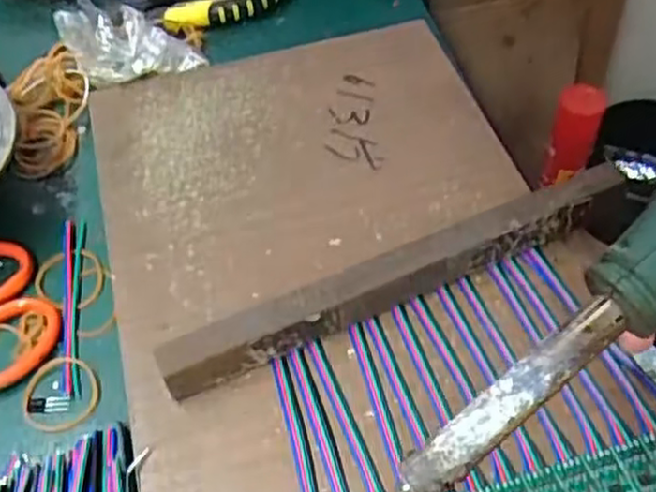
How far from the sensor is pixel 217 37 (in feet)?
1.469

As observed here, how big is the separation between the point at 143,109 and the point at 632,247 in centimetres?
27.7

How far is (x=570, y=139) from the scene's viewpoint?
952mm

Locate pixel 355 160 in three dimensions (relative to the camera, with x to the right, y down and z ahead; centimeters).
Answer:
(1.4, -4.3, 36.9)

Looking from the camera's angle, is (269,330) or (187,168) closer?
(269,330)

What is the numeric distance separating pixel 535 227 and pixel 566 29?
0.750 meters

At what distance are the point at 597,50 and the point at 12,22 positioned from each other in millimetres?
795

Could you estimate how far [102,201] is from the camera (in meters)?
0.371

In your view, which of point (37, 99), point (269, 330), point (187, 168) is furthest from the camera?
point (37, 99)

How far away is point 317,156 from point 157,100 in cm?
10.0

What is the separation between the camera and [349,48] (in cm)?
42.0

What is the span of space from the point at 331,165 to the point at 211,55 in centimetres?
12.4

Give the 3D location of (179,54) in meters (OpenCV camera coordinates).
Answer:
(-0.086, -0.110, 0.424)

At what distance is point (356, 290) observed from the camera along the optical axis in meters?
0.294

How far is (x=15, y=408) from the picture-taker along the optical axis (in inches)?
12.01

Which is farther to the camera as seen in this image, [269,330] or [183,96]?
[183,96]

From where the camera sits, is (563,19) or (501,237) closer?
(501,237)

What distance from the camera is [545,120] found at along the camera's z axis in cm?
104.2

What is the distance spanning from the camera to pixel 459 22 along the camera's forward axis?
2.878 ft

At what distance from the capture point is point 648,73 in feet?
3.312

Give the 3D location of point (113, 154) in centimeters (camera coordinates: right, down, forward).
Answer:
(-11.3, -4.9, 38.6)

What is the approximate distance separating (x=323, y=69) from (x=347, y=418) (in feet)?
0.679

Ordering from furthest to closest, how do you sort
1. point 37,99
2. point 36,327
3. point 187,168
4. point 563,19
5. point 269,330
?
point 563,19
point 37,99
point 187,168
point 36,327
point 269,330
